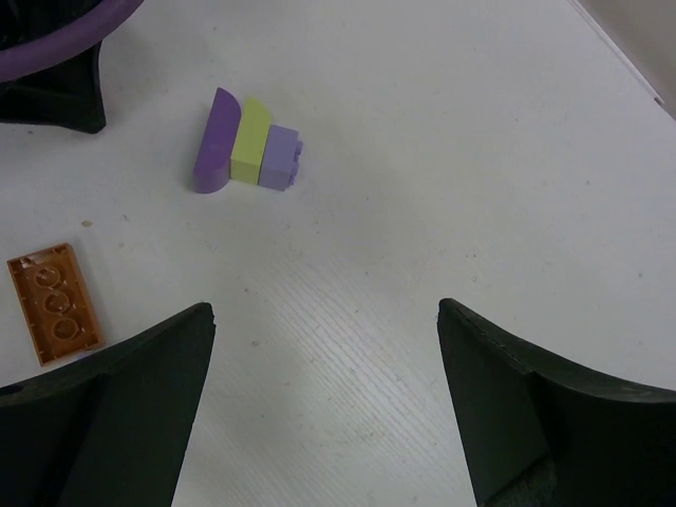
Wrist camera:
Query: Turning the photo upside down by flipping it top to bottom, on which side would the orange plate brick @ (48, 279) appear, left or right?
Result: left
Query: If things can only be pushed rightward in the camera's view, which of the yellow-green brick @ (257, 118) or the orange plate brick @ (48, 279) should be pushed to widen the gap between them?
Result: the yellow-green brick
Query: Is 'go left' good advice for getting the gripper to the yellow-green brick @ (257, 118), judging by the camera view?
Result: yes
